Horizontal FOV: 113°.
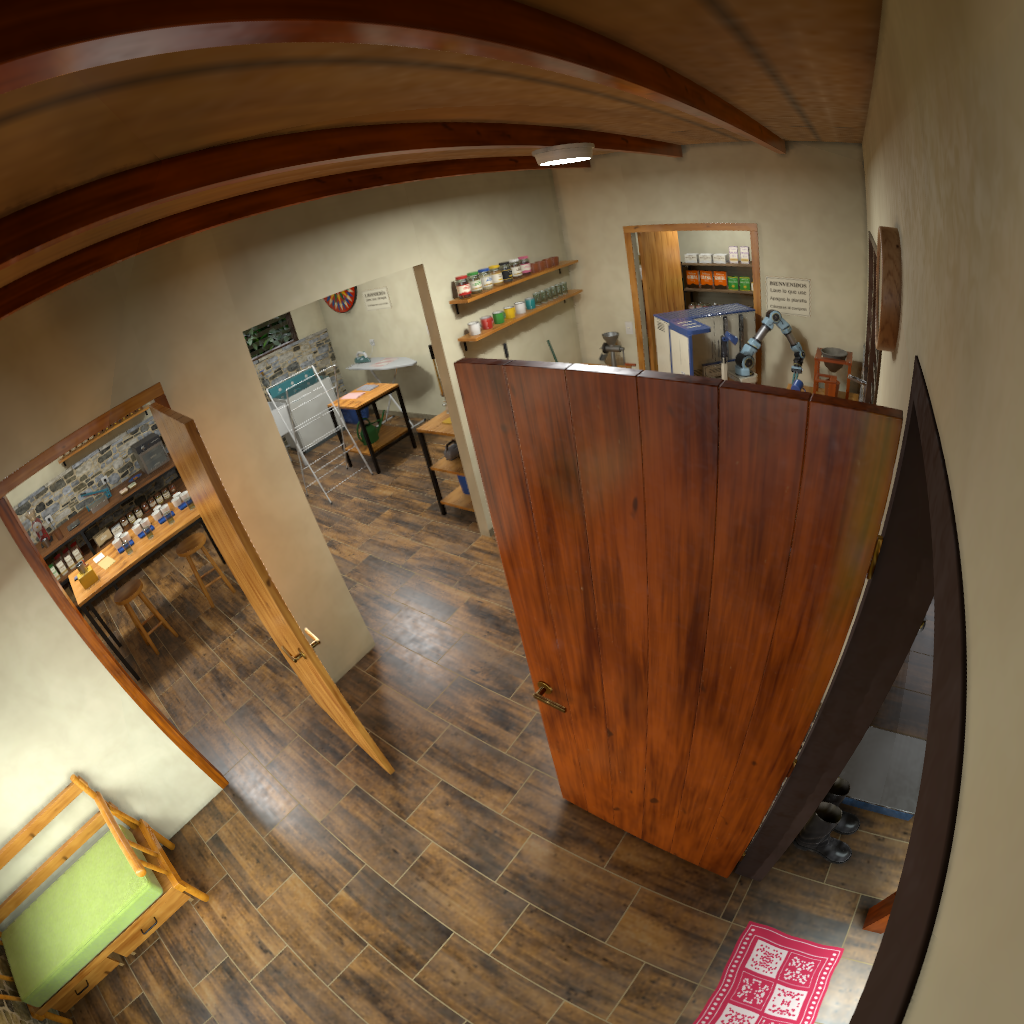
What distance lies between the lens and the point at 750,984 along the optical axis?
1264 mm

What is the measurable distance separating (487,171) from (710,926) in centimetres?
408.2

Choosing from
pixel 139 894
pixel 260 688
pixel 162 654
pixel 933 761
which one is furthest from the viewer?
pixel 162 654

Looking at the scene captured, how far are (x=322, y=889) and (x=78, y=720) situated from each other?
1.438 meters

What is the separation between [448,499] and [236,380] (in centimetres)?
242.0

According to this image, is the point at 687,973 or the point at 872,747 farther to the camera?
the point at 872,747

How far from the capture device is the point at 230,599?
13.256 ft

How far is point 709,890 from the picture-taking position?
1.670 metres

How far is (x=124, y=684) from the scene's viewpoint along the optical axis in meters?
1.929

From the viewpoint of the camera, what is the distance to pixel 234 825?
2.236 metres

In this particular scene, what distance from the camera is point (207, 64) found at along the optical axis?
471 mm

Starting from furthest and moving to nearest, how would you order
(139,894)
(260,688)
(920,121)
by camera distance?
(260,688) > (139,894) > (920,121)

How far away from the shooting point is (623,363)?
4.521 metres

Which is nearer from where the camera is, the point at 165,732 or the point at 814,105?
the point at 814,105

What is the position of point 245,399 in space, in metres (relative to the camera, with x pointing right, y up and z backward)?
(-1.308, 0.552, -2.271)

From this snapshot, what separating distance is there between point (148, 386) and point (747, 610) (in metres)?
2.383

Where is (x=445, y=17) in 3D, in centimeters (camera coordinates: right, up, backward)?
(-8.8, 65.8, -46.1)

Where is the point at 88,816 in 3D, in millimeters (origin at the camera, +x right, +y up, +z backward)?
(-2219, -1596, -1726)

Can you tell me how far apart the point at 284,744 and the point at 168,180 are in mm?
2924

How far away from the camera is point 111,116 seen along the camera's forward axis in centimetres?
47.3

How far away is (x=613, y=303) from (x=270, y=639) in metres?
3.950

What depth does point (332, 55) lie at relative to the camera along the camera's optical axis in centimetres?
61.7

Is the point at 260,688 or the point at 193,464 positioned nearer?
the point at 193,464
